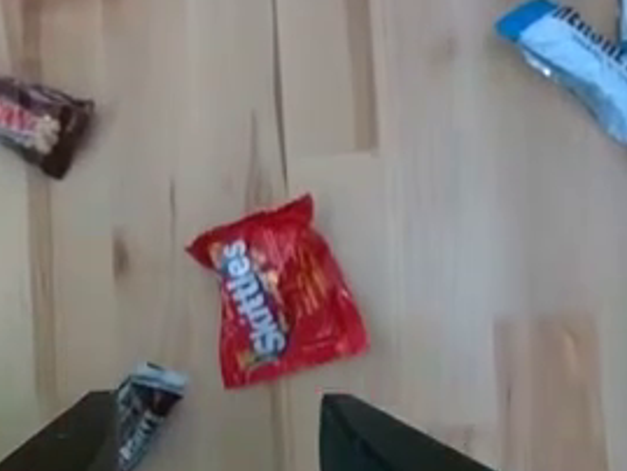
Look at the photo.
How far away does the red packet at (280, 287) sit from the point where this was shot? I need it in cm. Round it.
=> 35 centimeters or so.
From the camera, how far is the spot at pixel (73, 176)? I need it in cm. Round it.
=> 37 centimeters or so.
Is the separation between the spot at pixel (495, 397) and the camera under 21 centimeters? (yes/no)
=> no
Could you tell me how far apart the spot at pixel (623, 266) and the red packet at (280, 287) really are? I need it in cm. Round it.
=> Close to 15 centimeters.
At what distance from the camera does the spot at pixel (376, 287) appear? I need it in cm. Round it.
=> The depth is 36 centimeters.
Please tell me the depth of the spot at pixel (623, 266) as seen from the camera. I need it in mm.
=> Roughly 364 millimeters.
